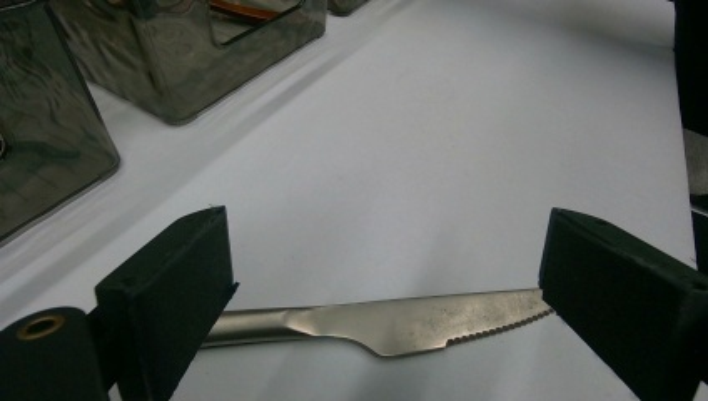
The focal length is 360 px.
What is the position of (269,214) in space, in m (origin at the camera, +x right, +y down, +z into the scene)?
(-0.039, 0.006, 0.167)

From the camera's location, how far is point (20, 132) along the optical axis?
0.131m

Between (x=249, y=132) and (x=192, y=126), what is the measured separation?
31 mm

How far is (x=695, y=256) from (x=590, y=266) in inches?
6.32

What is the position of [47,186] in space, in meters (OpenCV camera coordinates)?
(-0.126, -0.006, 0.148)

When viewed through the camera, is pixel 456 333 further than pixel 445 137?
No

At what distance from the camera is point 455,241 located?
0.169 metres

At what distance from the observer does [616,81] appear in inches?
11.24

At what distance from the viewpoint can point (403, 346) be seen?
0.438 ft

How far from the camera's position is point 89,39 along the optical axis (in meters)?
0.183

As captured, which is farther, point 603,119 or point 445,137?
point 603,119

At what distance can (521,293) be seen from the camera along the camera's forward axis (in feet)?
0.502

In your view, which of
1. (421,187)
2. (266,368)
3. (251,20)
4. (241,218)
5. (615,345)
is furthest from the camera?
(251,20)

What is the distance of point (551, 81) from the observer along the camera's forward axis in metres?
0.273

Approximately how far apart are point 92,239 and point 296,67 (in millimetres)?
160

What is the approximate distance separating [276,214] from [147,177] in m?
0.066

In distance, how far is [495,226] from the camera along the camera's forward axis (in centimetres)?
17.7
